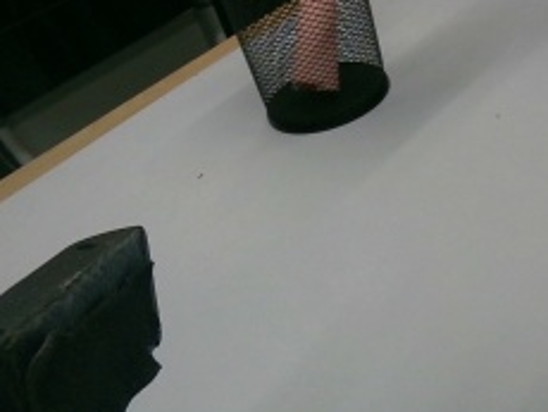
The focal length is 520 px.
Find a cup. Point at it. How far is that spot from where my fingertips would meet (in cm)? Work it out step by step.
Where the fingertips would meet: at (398, 283), depth ≈ 11.2 cm
Cup: at (313, 53), depth ≈ 29.3 cm
Forward = object depth - fingertip depth = 29.3 - 11.2 = 18.1 cm
Right of the fingertips ≈ -3.2 cm
Down from the fingertips ≈ -12.7 cm
Straight-line distance = sqrt(forward^2 + right^2 + down^2) = sqrt(18.1^2 + (-3.2)^2 + (-12.7)^2) = 22.3 cm
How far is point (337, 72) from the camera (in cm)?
31.1
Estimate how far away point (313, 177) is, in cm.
28.3
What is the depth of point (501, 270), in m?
0.20
